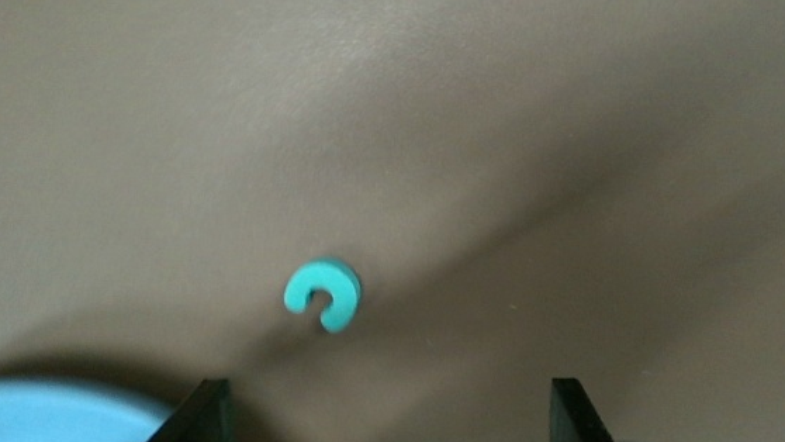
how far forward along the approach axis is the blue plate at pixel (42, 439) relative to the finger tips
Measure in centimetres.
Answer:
~2.6 cm.
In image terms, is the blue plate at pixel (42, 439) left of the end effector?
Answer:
Yes.
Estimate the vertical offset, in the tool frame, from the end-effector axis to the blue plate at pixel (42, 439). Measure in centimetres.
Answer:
3.1 cm down.
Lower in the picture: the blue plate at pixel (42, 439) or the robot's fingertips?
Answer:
The blue plate at pixel (42, 439).
